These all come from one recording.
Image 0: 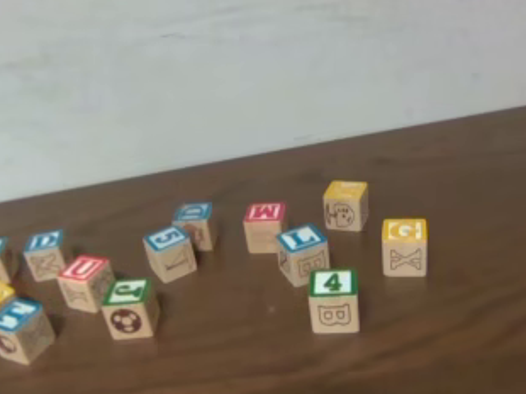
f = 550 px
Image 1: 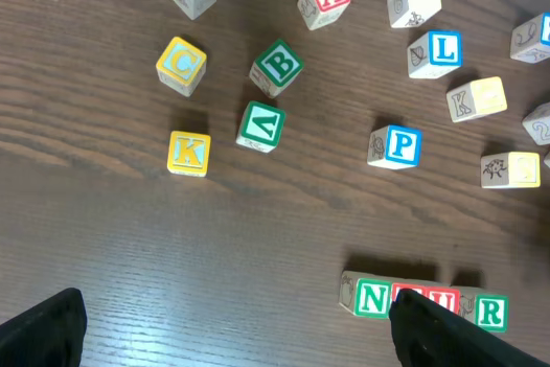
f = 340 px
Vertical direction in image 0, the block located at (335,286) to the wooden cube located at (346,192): up.
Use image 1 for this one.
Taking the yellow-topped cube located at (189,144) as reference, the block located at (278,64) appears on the right side in the photo.
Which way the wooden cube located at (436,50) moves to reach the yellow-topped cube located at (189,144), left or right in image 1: left.
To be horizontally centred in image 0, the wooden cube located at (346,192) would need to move left.
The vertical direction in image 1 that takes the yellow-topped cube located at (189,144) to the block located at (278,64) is up.
